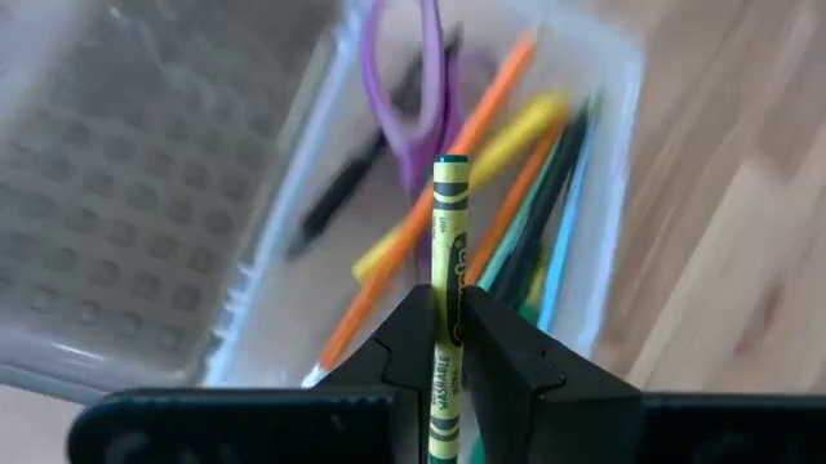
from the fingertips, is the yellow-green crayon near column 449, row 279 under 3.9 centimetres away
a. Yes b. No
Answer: a. Yes
